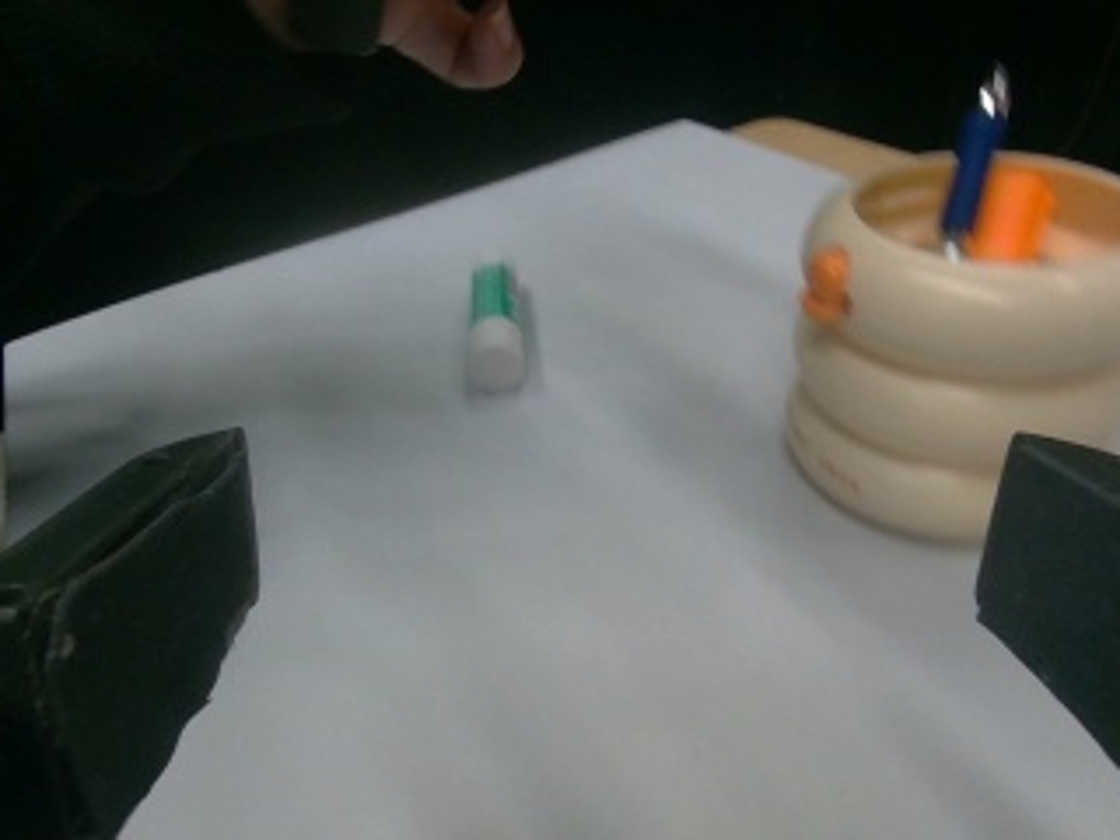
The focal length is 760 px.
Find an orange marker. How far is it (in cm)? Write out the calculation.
Position in the image: (1016, 211)
Edge pixels: (980, 206), (1044, 226)
Apparent size = √((1044 - 980)² + (226 - 206)²) = 67 px
Actual size ≈ 2.2 cm
Depth = focal length × actual size / apparent size = 760 × 2.2 / 67 = 25.0 cm
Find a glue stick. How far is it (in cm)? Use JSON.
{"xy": [495, 334], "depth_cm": 34.0}
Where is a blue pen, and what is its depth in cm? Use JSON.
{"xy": [985, 124], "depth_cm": 24.0}
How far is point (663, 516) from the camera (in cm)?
27.6
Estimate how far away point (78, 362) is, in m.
0.416
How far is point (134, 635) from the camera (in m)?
0.066
